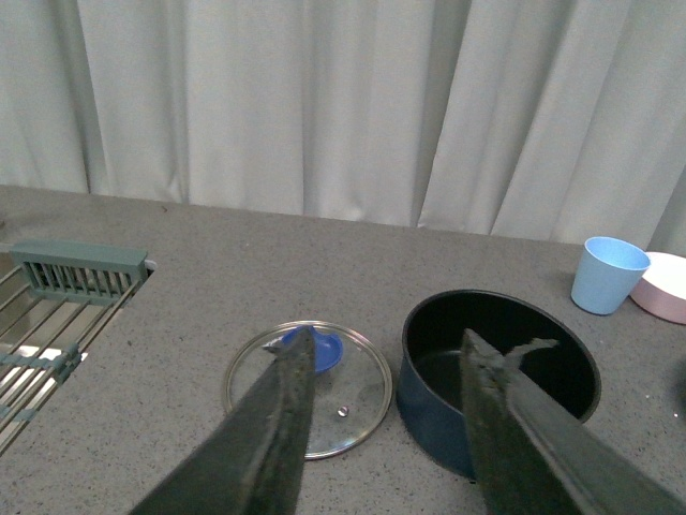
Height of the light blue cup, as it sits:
8.1 centimeters.
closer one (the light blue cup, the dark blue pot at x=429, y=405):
The dark blue pot.
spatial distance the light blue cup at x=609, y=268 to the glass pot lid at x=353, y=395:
35.2 centimeters.
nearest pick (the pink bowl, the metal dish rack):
The pink bowl.
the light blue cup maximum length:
10.5 centimeters.
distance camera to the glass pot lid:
42.6 centimeters.
